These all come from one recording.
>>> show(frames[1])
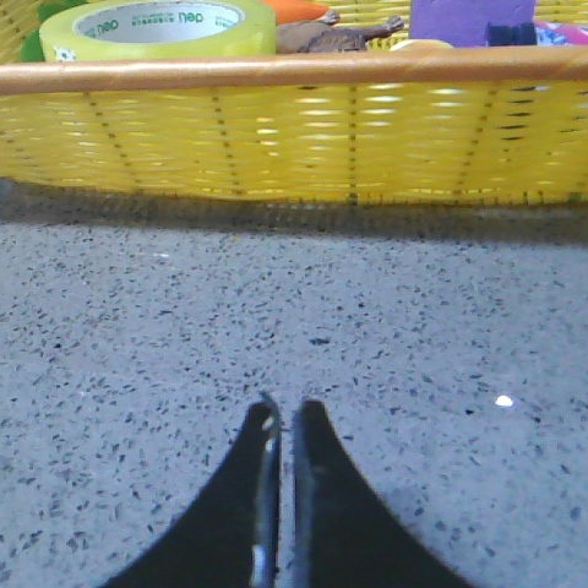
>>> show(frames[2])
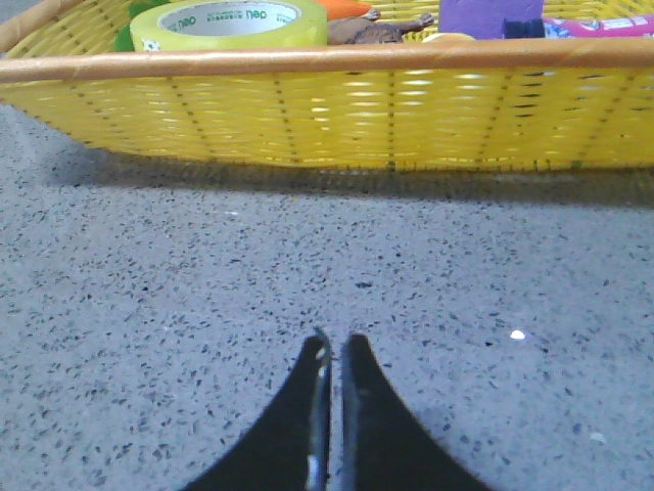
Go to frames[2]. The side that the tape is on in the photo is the left.
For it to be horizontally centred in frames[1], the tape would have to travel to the right.
